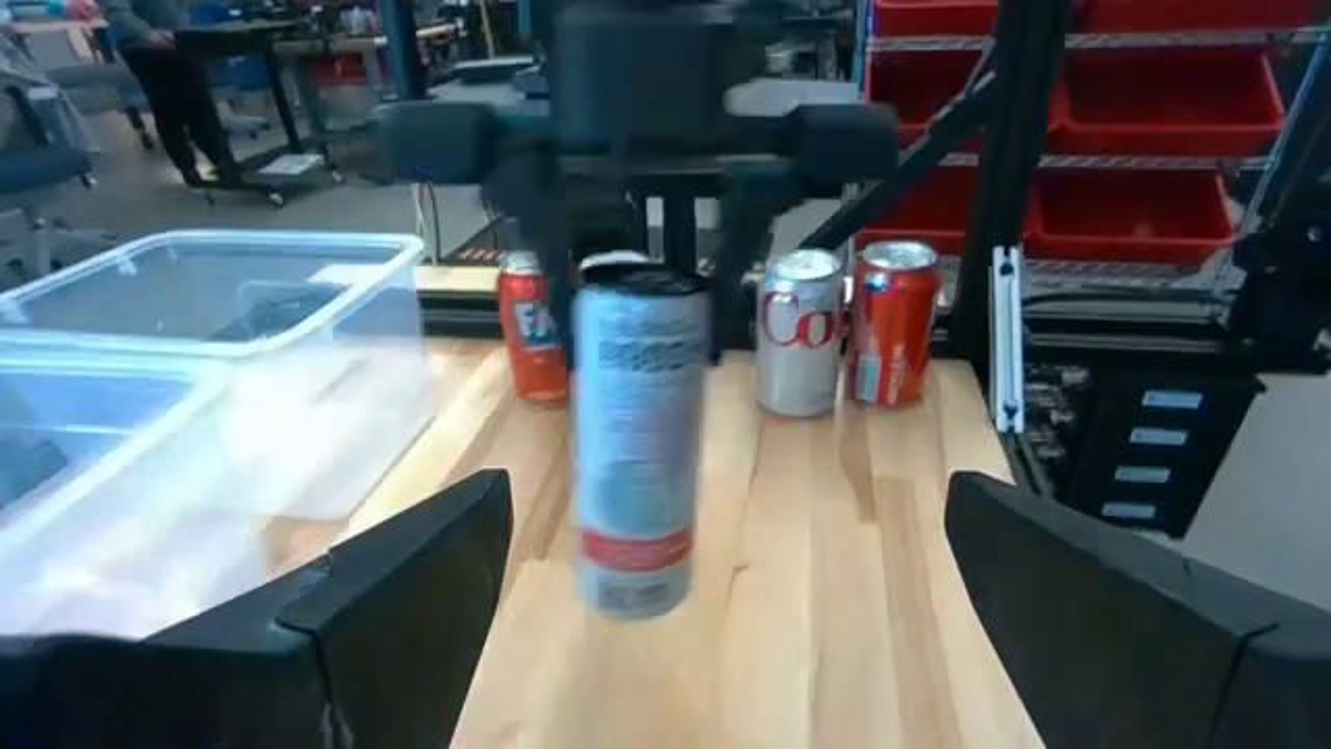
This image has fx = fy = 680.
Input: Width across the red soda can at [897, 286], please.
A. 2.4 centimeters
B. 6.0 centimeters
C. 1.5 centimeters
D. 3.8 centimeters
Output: B. 6.0 centimeters
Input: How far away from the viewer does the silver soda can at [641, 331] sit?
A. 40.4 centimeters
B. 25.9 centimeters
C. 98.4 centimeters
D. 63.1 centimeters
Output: B. 25.9 centimeters
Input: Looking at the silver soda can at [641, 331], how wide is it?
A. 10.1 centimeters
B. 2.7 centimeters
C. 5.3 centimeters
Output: C. 5.3 centimeters
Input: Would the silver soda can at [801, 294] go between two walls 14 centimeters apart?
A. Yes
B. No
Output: A. Yes
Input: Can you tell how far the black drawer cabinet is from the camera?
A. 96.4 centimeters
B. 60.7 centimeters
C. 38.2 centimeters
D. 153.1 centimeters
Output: B. 60.7 centimeters
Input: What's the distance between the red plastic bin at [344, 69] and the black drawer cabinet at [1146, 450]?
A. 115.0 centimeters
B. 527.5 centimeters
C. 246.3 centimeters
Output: B. 527.5 centimeters
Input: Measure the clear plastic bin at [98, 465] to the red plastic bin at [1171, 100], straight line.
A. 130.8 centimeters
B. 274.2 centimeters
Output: B. 274.2 centimeters
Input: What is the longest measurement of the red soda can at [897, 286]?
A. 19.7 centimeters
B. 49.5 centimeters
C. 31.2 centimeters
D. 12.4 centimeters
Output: D. 12.4 centimeters
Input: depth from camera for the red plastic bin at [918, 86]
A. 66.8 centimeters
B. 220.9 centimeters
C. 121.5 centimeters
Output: B. 220.9 centimeters
